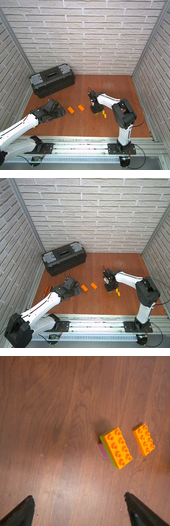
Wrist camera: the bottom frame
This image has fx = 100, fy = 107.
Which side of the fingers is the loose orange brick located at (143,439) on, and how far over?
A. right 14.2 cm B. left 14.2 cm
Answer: A
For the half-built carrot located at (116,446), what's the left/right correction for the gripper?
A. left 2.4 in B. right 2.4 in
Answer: B
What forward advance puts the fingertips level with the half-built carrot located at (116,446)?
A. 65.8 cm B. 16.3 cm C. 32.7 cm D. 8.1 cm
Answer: D
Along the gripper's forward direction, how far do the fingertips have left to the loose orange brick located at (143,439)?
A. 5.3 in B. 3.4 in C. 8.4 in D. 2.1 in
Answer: A
